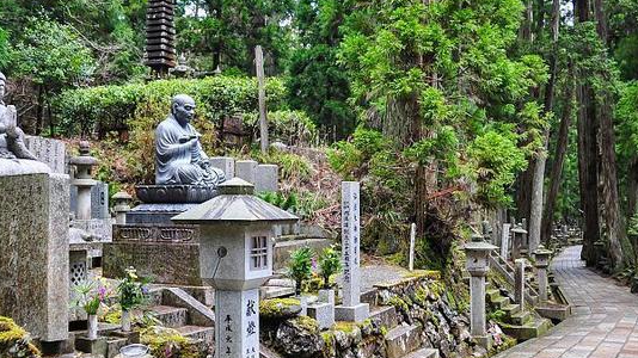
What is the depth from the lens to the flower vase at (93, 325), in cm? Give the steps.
Edge pixels: (92, 314), (92, 340)
True size parallel to the image plane ≈ 20.1 cm
Size in pixels = 340 - 314 = 26 px
Focal length ≈ 630 px
Distance from the camera = focal length * true size / size in pixels = 630 * 20.1 / 26 = 487.0 cm
